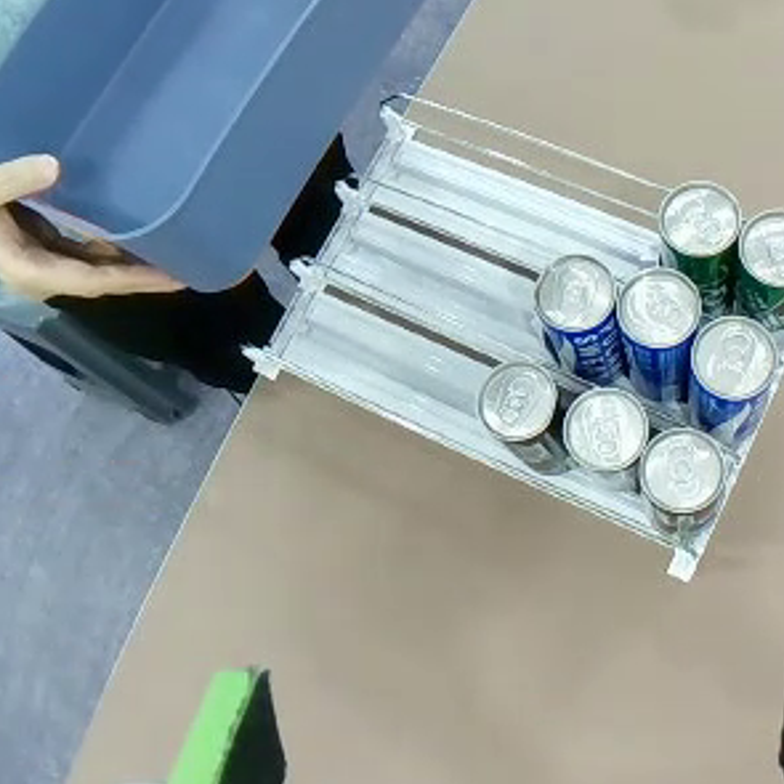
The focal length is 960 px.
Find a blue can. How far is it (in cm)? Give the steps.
Pixel: (732, 349)
Edge pixels: (692, 374), (768, 386)
Apparent size = √((768 - 692)² + (386 - 374)²) = 77 px
Physical size ≈ 4.6 cm
Distance = focal length · physical size / apparent size = 960 · 4.6 / 77 = 57.4 cm
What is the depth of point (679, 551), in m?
0.655
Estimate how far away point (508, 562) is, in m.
0.689
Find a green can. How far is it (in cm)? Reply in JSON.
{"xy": [780, 240], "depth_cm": 57.4}
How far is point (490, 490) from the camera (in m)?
0.705
